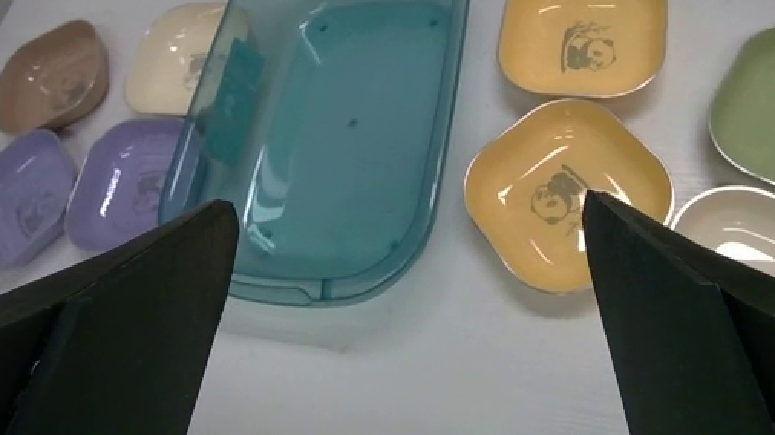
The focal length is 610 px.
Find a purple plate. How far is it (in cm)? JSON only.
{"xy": [6, 215], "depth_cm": 66.8}
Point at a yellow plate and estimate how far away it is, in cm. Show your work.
Location: (527, 181)
Endpoints: (496, 249), (633, 136)
Size in the image = sqrt((633 - 496)^2 + (249 - 136)^2) = 178 px
True size ≈ 14.1 cm
Distance = focal length * true size / size in the image = 610 * 14.1 / 178 = 48.3 cm
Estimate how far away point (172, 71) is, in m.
0.703
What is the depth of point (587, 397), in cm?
43.4
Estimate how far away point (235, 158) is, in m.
0.601
